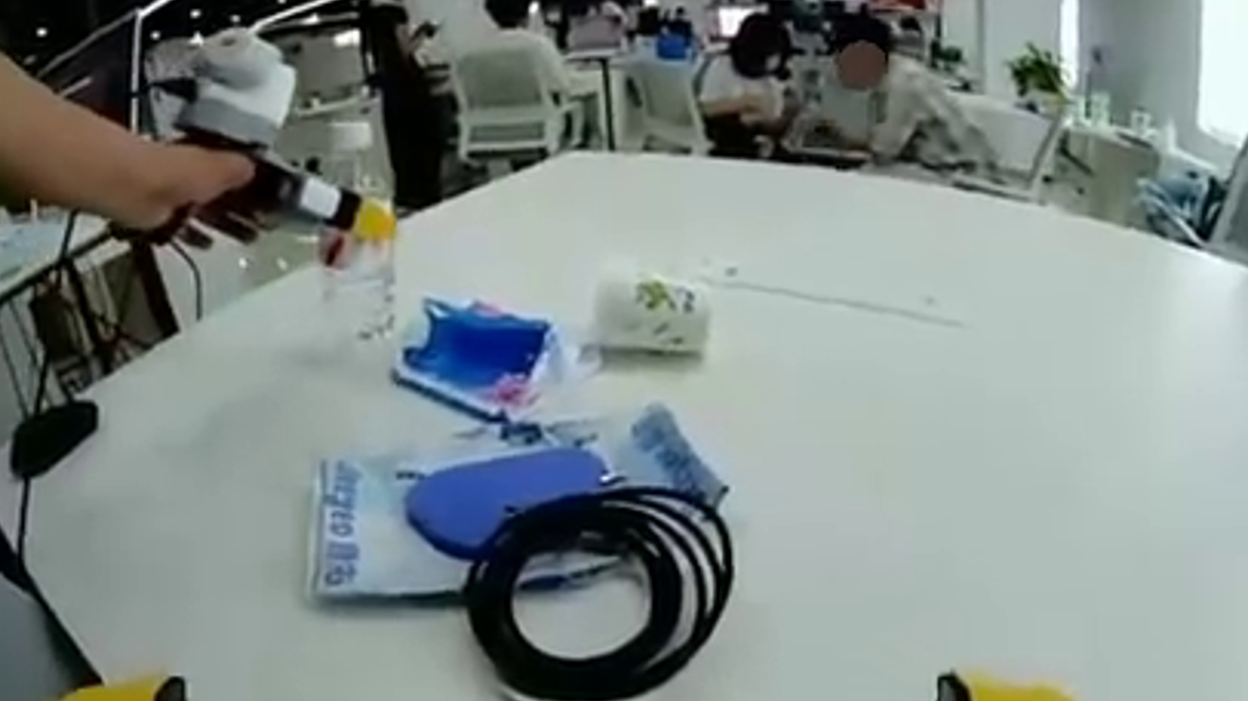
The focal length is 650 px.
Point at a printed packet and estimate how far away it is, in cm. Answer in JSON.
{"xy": [367, 545], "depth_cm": 31.9}
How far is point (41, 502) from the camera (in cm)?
38.5
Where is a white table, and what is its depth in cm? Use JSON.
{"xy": [1098, 481], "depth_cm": 30.5}
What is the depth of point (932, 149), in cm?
193.0
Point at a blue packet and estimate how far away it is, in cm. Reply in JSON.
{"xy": [484, 352], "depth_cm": 47.2}
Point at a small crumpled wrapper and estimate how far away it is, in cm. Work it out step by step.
Position in the image: (650, 315)
Opposite edges: (593, 309), (710, 321)
Size in pixels = √((710 - 593)² + (321 - 309)²) = 118 px
Real size ≈ 8.6 cm
Distance from the camera = focal length × real size / size in pixels = 650 × 8.6 / 118 = 47.4 cm
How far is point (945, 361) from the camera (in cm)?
44.8
